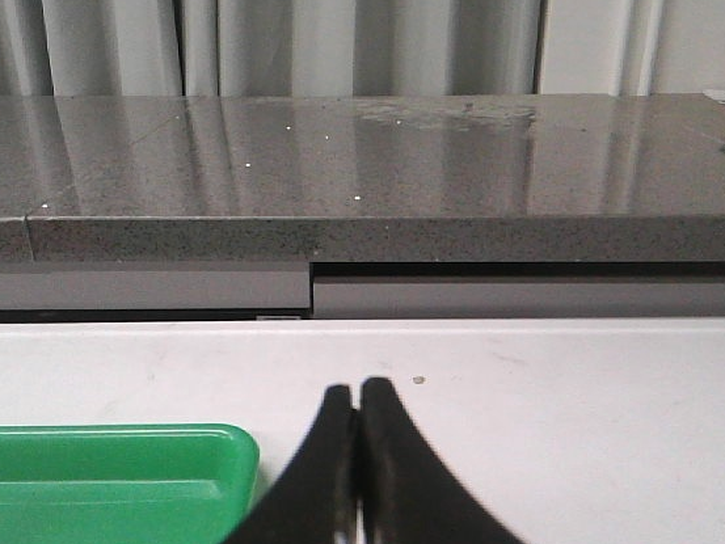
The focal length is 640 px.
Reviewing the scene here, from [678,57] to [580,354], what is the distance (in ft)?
2.491

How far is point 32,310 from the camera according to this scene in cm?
57.2

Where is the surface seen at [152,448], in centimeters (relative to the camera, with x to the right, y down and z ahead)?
(-12.4, 10.5, 38.6)

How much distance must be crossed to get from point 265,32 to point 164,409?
777 mm

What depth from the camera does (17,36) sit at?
1.024 meters

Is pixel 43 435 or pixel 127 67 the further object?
pixel 127 67

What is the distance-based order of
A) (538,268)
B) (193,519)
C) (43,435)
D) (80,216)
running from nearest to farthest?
(193,519) < (43,435) < (80,216) < (538,268)

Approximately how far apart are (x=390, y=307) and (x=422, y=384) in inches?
4.34

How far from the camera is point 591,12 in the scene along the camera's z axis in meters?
1.031

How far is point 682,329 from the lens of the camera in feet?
1.812

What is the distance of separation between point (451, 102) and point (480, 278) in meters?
0.526

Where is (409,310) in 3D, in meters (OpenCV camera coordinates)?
(0.042, 0.034, 0.575)

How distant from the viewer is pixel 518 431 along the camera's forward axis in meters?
0.431

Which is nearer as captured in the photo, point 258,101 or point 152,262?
point 152,262

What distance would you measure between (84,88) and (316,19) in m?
0.407

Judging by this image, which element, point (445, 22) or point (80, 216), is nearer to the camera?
point (80, 216)

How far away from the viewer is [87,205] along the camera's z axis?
0.549 metres

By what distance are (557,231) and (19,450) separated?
1.343ft

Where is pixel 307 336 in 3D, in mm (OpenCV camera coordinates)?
(-46, 54, 541)

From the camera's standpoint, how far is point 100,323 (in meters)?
0.563

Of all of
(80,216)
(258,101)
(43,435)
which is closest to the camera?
(43,435)

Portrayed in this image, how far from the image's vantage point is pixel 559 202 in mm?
549

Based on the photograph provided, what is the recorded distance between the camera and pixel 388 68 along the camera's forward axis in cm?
109.5
